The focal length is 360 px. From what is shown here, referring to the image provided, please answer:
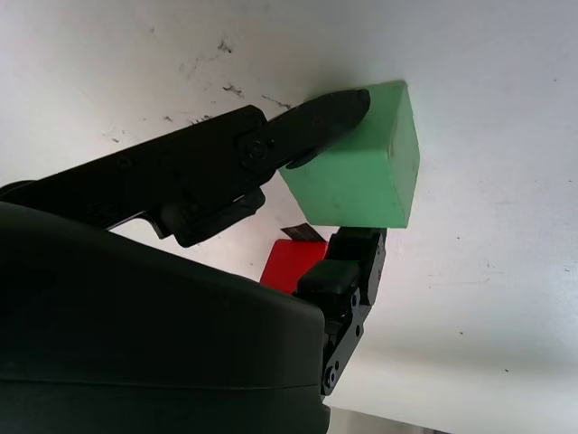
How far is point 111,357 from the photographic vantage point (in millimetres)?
51

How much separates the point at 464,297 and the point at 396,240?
85 millimetres

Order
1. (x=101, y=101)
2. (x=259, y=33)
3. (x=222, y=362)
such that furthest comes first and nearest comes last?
(x=101, y=101)
(x=259, y=33)
(x=222, y=362)

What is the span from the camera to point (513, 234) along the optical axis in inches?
8.23

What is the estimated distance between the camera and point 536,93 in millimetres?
143

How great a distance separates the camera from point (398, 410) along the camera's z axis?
72.4cm

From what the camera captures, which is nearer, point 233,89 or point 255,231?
point 233,89

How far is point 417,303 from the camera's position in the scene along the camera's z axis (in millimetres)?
317

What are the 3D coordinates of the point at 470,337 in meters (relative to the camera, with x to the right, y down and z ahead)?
(0.167, 0.114, 0.337)

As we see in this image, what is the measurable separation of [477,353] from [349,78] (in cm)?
32.6

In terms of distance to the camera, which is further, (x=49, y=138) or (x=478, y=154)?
(x=49, y=138)

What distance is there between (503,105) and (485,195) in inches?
2.25

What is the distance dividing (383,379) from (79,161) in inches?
20.74

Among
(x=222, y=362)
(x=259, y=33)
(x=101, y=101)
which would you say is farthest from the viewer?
(x=101, y=101)

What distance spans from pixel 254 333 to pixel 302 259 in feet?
0.677

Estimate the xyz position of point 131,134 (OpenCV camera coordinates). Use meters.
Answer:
(-0.118, -0.060, 0.252)

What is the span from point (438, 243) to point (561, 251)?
6.8cm

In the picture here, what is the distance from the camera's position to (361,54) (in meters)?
0.154

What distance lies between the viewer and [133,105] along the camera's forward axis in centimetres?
22.4

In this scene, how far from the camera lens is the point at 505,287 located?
0.253 metres

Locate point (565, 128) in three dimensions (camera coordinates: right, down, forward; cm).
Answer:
(11.5, -3.8, 15.0)

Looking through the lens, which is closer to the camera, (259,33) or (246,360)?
(246,360)

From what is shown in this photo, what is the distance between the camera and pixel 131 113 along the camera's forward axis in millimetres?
232
